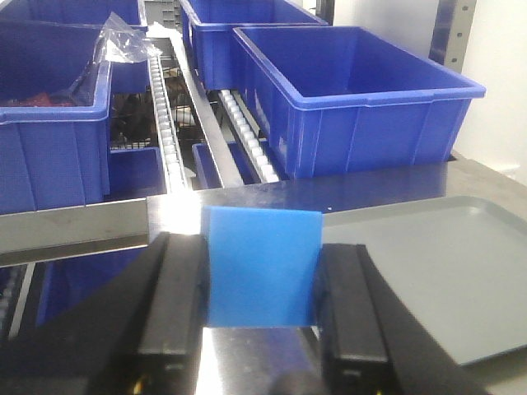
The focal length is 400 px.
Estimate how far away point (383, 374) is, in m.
0.074
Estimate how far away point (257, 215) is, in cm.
11.6
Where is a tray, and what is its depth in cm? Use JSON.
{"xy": [436, 272], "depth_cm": 46.9}
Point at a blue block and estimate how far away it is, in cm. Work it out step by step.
Position in the image: (262, 265)
Edge pixels: (261, 328), (263, 209)
Span in the image = sqrt((263 - 261)**2 + (328 - 209)**2) = 119 px
Actual span ~ 3.5 cm
Distance from the camera = focal length * actual span / span in the image = 400 * 3.5 / 119 = 11.8 cm
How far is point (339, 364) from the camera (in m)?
0.077
